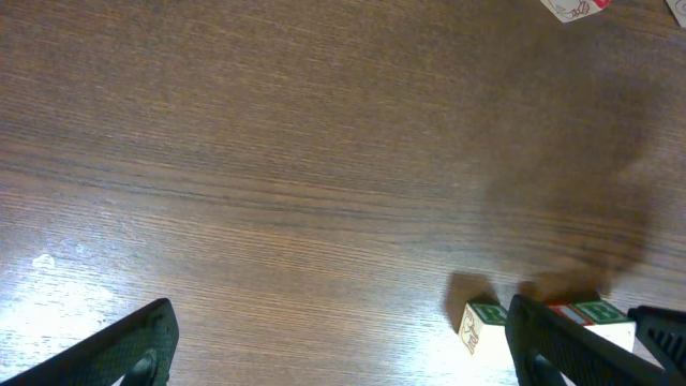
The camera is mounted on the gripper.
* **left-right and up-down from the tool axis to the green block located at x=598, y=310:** 190mm to the right, then 118mm down
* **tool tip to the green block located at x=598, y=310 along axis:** 121mm
